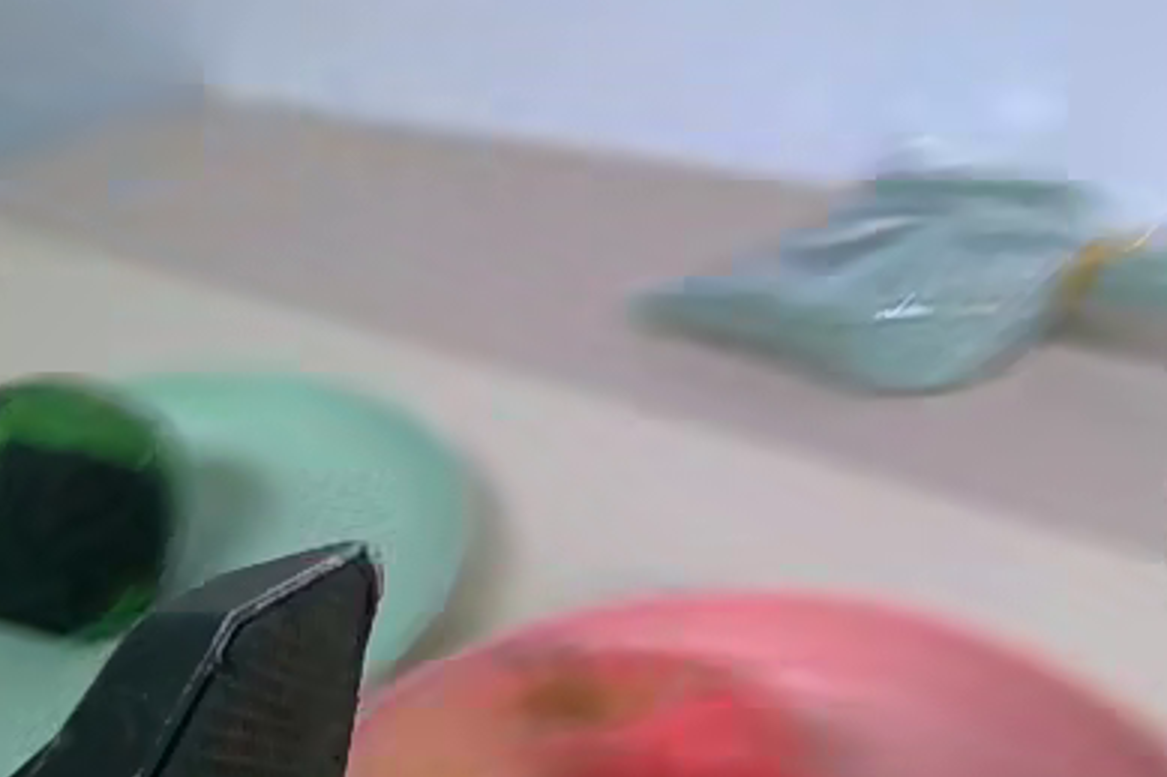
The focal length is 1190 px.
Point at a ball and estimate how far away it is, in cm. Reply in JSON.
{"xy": [55, 487], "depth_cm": 27.4}
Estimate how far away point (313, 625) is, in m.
0.086
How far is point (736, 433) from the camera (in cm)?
35.1
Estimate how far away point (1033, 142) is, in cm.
43.5
